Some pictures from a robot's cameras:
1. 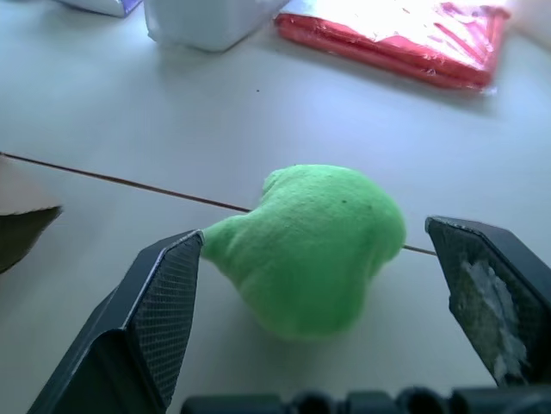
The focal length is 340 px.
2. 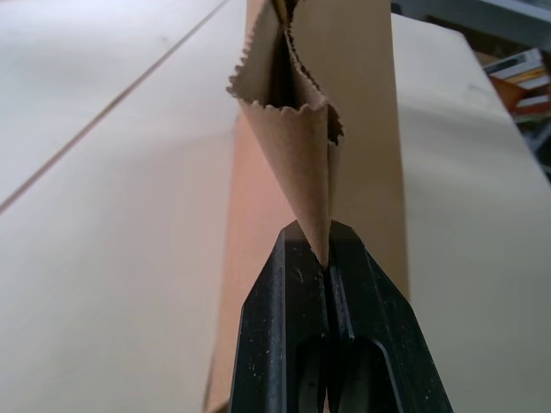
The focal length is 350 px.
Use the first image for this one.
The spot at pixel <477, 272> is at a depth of 7.6 cm.
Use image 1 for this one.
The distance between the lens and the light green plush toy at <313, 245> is 12.4 cm.
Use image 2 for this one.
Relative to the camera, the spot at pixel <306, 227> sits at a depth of 6.8 cm.
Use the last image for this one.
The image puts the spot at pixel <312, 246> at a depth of 7.1 cm.
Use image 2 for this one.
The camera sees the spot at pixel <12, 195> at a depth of 18.5 cm.
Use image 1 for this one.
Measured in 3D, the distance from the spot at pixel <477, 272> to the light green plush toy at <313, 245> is 5.7 cm.
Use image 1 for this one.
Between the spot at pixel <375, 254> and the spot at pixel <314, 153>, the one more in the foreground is the spot at pixel <375, 254>.
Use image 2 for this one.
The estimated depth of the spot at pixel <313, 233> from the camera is 6.8 cm.
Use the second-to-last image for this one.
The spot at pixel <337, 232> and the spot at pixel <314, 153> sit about 10.2 cm from each other.
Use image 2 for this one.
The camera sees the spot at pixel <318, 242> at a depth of 7.0 cm.
